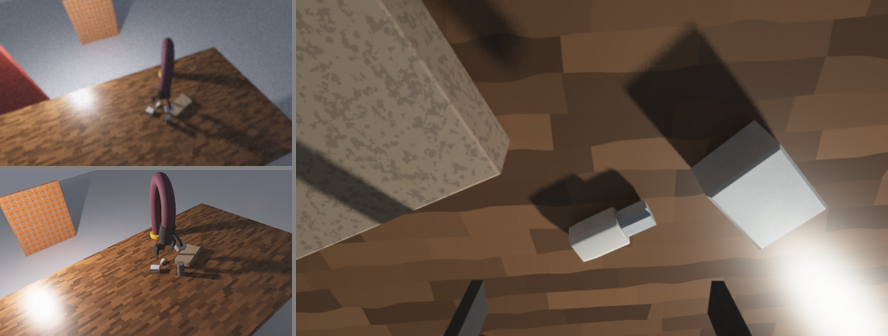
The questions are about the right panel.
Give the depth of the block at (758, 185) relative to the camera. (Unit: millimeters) It's roughly 144 millimeters from the lens.
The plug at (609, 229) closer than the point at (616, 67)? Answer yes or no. no
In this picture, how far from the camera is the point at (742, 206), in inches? About 5.9 inches from the camera.
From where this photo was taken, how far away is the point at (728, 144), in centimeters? Approximately 15.7 centimeters.
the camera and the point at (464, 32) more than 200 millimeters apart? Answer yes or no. no
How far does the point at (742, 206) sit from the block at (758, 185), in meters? Around 0.011 meters.
